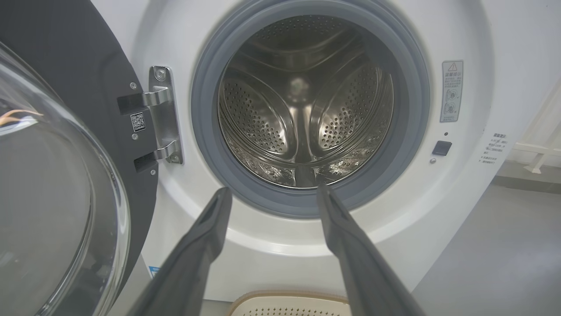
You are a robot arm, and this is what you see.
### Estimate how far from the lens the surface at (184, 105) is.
26.8 cm

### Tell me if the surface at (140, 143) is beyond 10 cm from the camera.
Yep

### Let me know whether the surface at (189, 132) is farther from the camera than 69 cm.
Nope

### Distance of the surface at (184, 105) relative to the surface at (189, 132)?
3.7 cm

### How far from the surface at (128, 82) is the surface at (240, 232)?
28.0 cm

